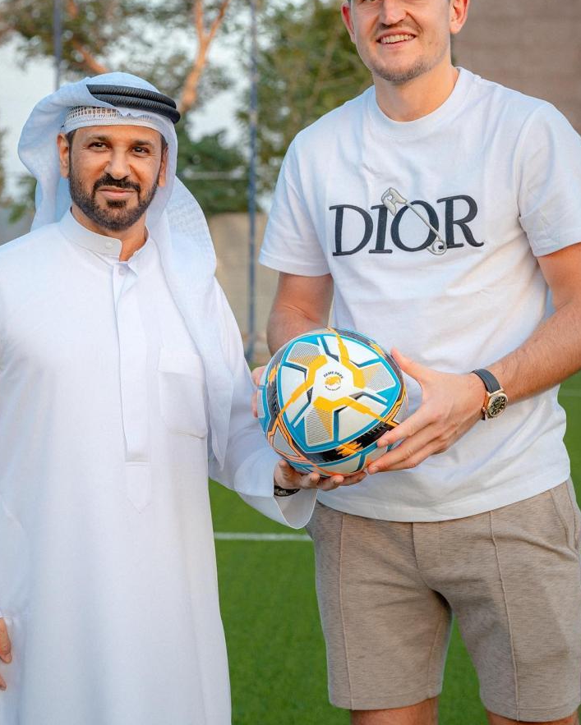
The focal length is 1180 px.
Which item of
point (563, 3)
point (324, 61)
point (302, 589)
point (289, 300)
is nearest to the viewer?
point (289, 300)

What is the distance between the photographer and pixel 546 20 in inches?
919

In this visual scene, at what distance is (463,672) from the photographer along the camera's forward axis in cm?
432

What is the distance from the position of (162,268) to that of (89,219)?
20 cm

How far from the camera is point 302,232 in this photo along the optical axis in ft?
8.40

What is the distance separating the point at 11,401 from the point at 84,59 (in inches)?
600

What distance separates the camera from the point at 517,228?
7.52 ft

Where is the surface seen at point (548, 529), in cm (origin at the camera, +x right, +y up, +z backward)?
(50, -33, -233)

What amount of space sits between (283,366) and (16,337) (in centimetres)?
55

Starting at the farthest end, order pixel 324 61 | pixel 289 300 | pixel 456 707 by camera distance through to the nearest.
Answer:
pixel 324 61, pixel 456 707, pixel 289 300

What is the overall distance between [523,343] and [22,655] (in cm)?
116

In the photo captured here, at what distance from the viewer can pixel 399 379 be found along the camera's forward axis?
7.04 feet

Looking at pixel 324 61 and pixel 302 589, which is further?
pixel 324 61

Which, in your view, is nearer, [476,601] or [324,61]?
[476,601]

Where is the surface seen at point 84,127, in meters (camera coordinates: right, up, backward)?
(-0.45, 0.51, -2.52)

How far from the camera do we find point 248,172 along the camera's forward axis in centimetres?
1573

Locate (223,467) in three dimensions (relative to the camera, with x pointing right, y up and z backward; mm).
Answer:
(-147, -232, -2594)

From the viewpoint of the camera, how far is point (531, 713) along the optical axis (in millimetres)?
2304

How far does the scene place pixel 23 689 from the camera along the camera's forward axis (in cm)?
233

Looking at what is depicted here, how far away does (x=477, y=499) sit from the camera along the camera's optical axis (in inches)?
90.4

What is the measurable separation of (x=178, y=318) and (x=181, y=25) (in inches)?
607

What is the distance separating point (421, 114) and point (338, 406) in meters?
0.65
